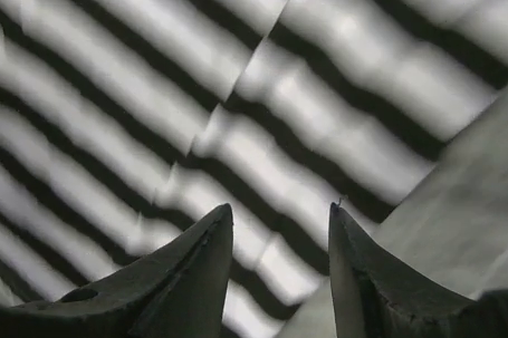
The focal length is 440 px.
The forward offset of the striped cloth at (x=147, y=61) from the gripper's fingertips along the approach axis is 106 millimeters.
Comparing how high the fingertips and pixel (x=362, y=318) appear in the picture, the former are higher.
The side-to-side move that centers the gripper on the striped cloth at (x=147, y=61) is 72 millimeters to the left.
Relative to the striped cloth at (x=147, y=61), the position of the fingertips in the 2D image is lower.
